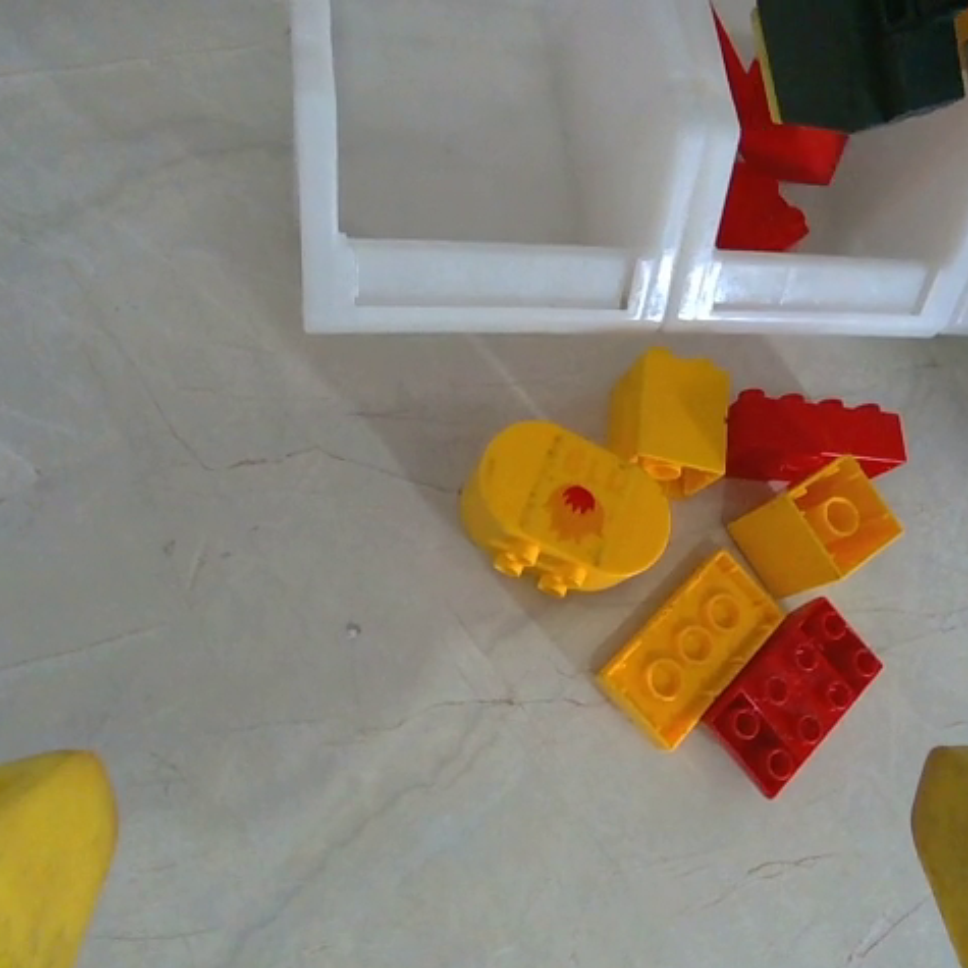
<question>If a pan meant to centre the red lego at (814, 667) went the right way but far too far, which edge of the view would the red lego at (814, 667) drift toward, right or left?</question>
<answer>left</answer>
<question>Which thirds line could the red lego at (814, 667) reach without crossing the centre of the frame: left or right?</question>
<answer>right</answer>
